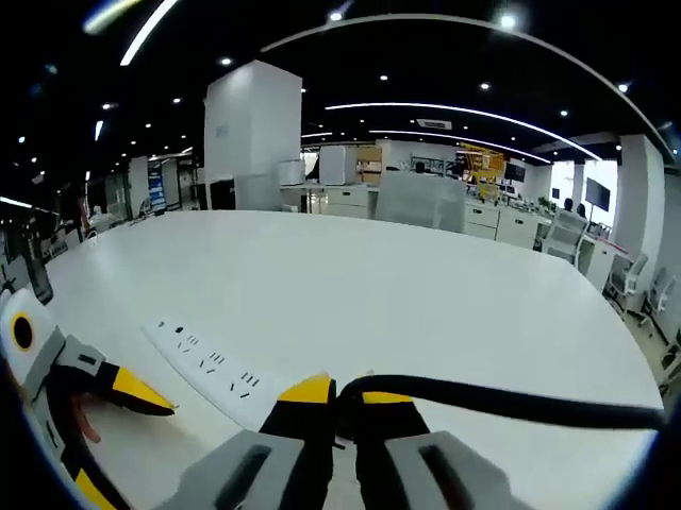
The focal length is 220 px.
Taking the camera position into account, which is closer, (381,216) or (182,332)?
(182,332)

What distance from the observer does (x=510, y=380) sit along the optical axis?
0.462 ft

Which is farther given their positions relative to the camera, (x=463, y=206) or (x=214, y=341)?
(x=463, y=206)

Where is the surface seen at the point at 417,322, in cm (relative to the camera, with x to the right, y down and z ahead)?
(7.9, 5.6, 22.7)

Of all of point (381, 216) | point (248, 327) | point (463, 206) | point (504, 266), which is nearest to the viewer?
point (248, 327)

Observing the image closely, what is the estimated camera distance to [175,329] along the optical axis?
0.192m

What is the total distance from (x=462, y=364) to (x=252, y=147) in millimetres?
2767

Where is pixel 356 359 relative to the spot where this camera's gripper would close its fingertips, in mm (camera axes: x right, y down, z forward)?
(0, 21, 53)

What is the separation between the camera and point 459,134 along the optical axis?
14.402 ft

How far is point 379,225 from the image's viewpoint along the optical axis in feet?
2.026

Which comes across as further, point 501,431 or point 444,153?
point 444,153

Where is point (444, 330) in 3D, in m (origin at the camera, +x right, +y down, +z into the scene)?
(0.105, 0.064, 0.212)

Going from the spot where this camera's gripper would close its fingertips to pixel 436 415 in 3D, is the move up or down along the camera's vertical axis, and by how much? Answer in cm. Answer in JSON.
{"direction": "down", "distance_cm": 4.8}

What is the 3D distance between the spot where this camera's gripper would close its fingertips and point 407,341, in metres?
0.089

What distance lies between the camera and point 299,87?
2.463 meters

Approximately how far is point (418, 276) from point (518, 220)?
1803 mm

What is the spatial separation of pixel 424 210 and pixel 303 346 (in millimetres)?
1003

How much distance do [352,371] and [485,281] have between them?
0.277 meters

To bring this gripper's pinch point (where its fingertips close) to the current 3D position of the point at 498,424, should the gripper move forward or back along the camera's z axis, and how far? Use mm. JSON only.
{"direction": "back", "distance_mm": 22}

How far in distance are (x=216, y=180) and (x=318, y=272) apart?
299.1 centimetres

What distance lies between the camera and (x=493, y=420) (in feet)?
0.363

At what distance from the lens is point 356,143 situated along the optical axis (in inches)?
194.09

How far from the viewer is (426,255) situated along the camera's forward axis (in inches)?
16.11

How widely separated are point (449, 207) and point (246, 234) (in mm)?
894

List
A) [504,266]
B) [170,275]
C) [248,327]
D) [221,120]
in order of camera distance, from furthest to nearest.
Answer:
1. [221,120]
2. [504,266]
3. [170,275]
4. [248,327]

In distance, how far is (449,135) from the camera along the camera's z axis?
4397mm

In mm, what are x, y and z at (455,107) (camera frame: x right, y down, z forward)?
(2282, -3311, 3255)
